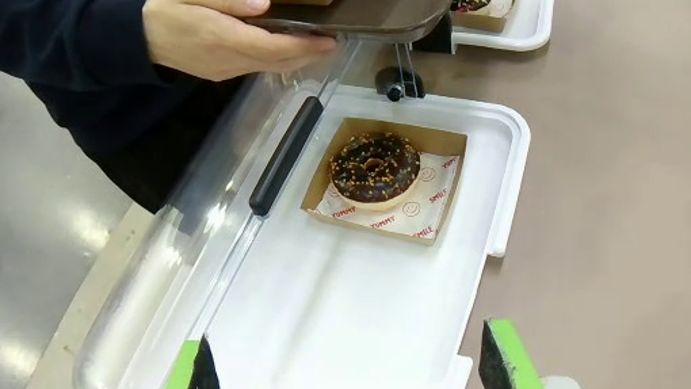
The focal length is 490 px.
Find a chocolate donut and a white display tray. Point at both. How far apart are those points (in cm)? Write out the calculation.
Chocolate donut: at (377, 167), depth: about 49.6 cm
White display tray: at (333, 327), depth: about 43.7 cm
Difference in the image plane: about 15.5 cm
Depth difference = 49.6 - 43.7 = 5.9 cm
Distance = sqrt(difference in the image plane^2 + depth difference^2) = sqrt(15.5^2 + 5.9^2) = 16.6 cm
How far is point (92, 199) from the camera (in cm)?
195.5
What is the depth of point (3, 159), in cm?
232.1
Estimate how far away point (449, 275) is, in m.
0.440
